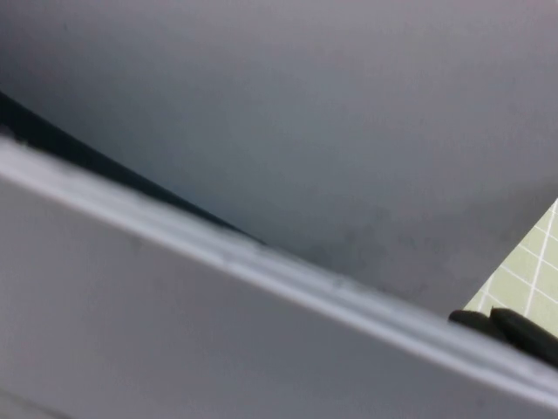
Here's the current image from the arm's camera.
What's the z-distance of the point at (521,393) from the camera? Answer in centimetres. 8.0
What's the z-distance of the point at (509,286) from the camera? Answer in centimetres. 55.5
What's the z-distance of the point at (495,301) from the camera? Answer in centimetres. 53.3
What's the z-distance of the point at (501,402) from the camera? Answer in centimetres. 7.7
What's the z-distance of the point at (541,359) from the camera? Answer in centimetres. 9.2
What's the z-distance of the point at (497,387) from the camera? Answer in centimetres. 8.1
